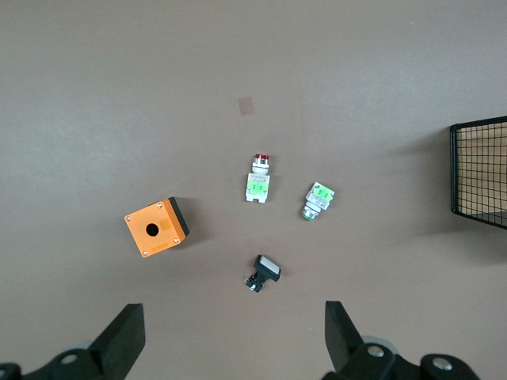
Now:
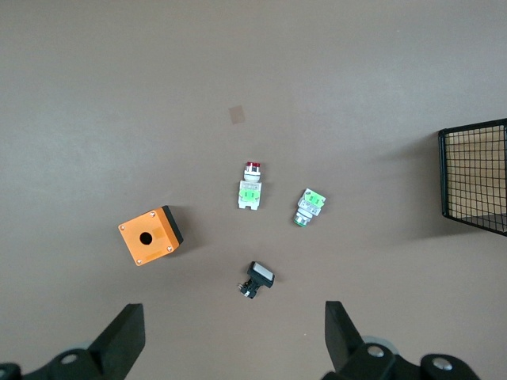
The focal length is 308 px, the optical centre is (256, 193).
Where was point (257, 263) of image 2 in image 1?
[263, 256]
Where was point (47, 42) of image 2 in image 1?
[53, 28]
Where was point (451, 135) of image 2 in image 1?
[463, 130]
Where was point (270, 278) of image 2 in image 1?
[276, 272]
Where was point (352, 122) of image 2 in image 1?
[362, 115]
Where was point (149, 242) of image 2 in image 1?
[155, 234]
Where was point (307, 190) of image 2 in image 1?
[316, 184]
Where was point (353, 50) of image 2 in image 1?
[366, 42]
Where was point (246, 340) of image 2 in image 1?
[251, 333]
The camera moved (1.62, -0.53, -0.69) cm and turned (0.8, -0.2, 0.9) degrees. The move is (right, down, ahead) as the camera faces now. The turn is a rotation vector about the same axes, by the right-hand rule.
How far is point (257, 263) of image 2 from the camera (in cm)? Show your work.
Same point in image 1: (263, 256)
Lens distortion: small
With the camera's turn undone = (263, 256) rotated by (-0.8, 0.2, -0.9) degrees = (265, 260)
Shift in x = 265 - 257 = 8 px, too small to triangulate
Depth by eye ~ 57.7 cm
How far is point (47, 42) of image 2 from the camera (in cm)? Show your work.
Same point in image 1: (53, 28)
Lens distortion: small
With the camera's turn undone = (53, 28) rotated by (-0.8, 0.2, -0.9) degrees = (53, 37)
Shift in x = 53 - 47 = 6 px, too small to triangulate
Depth by eye ~ 53.9 cm
